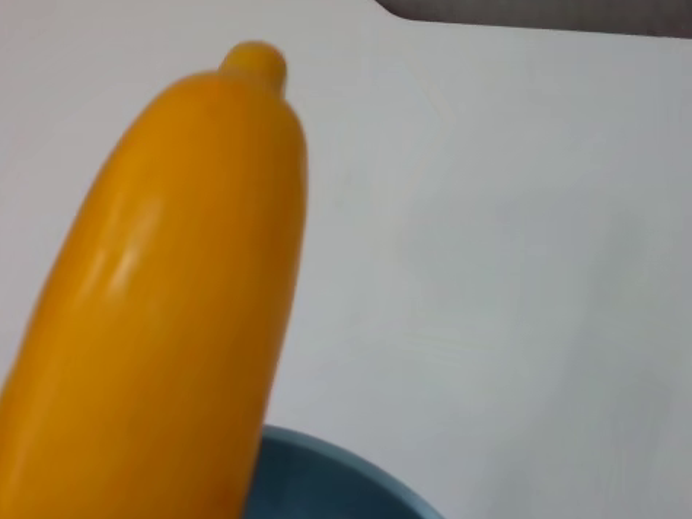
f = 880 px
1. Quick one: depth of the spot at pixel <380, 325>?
roughly 38.4cm
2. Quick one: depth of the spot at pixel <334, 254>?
roughly 41.6cm
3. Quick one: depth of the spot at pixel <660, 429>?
roughly 32.4cm
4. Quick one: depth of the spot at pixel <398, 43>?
roughly 49.7cm
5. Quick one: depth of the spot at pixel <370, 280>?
roughly 40.1cm
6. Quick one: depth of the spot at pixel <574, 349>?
roughly 35.2cm
